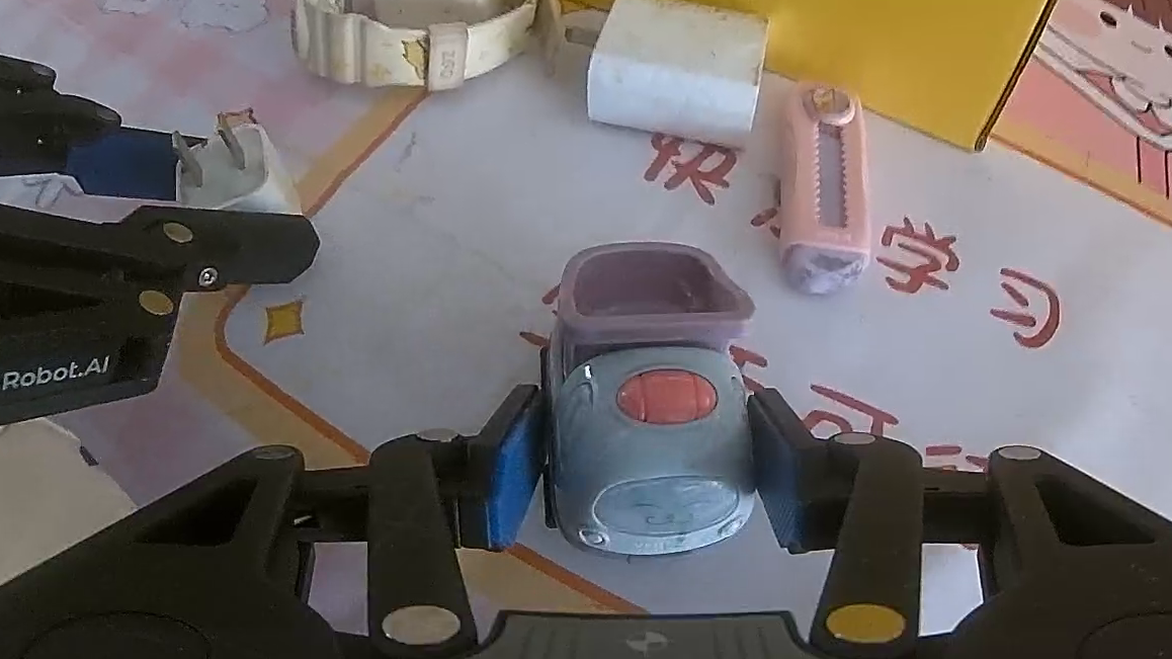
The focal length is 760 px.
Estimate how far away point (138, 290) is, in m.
0.111
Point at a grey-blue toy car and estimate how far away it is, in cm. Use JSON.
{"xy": [648, 443], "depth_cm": 11.7}
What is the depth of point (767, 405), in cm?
12.2
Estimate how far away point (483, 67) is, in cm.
24.1
